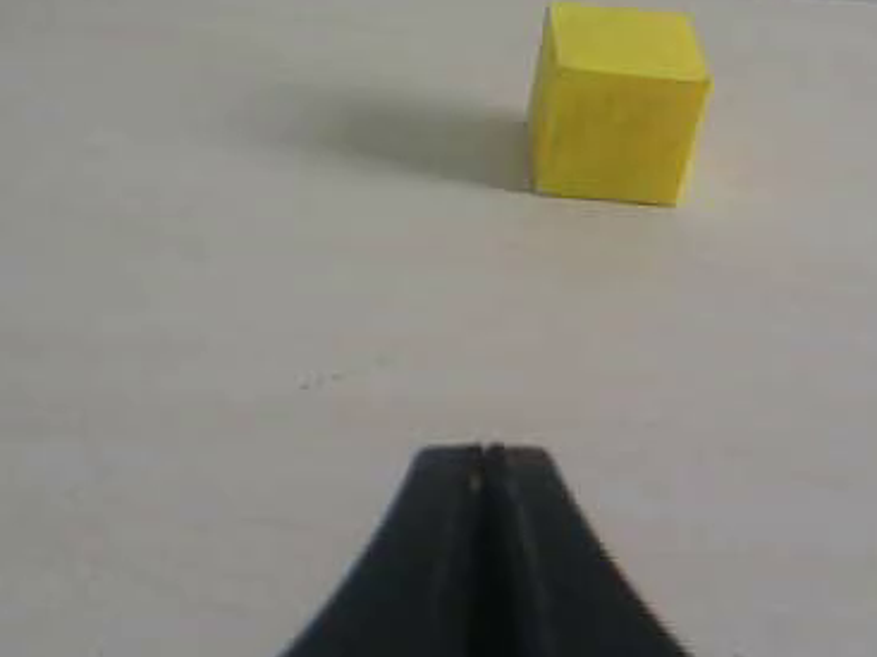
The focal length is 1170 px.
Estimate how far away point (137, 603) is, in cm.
30.6
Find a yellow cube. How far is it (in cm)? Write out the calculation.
Pixel: (617, 103)
Endpoints: (611, 199), (629, 7)
Size in the image = √((629 - 611)² + (199 - 7)²) = 193 px
Real size ≈ 7.9 cm
Depth = focal length × real size / size in the image = 1170 × 7.9 / 193 = 47.9 cm
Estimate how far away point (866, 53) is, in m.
0.61
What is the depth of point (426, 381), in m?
0.38
